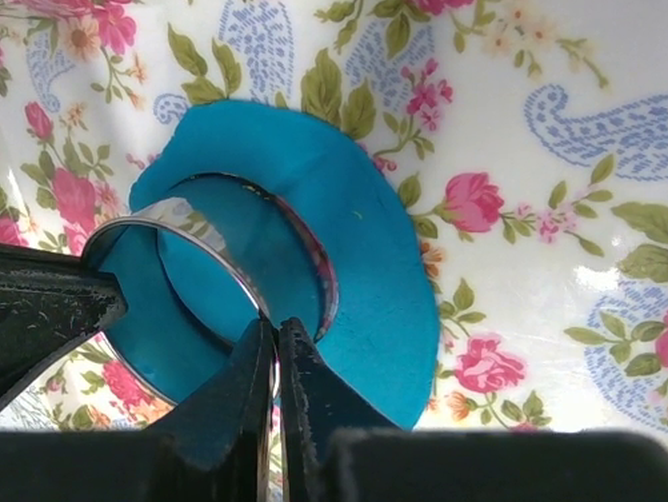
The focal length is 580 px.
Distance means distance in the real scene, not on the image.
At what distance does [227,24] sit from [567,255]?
10.4 cm

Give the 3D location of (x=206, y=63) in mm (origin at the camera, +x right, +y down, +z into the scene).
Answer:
(-36, -53, 160)

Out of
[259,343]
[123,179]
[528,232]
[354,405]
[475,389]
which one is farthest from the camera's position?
[123,179]

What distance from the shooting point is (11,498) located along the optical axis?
0.097 feet

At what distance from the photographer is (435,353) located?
16.9 cm

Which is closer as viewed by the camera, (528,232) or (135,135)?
(528,232)

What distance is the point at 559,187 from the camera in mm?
136

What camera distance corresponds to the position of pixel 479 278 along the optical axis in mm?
155

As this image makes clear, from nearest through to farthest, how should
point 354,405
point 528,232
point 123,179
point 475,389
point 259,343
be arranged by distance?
point 354,405
point 259,343
point 528,232
point 475,389
point 123,179

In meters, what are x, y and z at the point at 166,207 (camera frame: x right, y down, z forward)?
(-0.046, -0.012, 0.155)

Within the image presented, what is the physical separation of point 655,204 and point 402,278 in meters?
0.061

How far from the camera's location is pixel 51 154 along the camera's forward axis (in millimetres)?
206

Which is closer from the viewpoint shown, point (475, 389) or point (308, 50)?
point (308, 50)

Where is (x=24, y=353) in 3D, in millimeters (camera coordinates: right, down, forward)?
(-90, 30, 158)

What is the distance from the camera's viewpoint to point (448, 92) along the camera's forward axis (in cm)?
13.7

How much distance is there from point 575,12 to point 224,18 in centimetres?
8.5

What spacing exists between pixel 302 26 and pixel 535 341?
10.1cm

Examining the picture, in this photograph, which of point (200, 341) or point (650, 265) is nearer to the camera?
point (650, 265)

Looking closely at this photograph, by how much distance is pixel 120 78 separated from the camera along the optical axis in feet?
0.576

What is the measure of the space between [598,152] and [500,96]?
0.024m

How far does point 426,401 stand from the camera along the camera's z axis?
0.576ft

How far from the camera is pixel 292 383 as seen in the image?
97 millimetres

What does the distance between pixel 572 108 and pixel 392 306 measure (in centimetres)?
6.8
